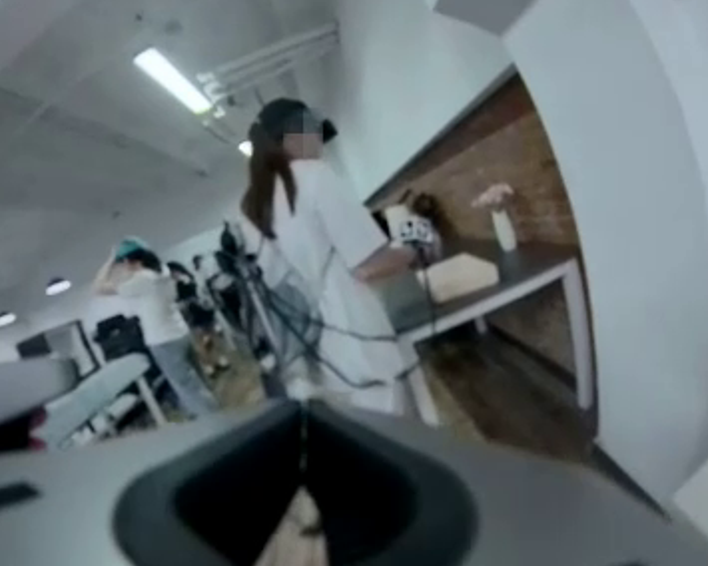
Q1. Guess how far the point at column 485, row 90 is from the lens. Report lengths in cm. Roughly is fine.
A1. 101 centimetres, roughly.

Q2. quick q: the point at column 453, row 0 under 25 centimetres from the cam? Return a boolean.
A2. false

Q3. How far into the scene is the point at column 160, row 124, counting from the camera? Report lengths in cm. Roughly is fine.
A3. Depth: 321 centimetres.

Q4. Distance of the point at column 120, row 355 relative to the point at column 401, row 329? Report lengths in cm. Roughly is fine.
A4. It's about 272 centimetres.

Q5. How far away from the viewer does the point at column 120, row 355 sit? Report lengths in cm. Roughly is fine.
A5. It's 230 centimetres away.

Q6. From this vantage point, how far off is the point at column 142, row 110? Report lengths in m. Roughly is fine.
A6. Estimated at 2.74 metres.

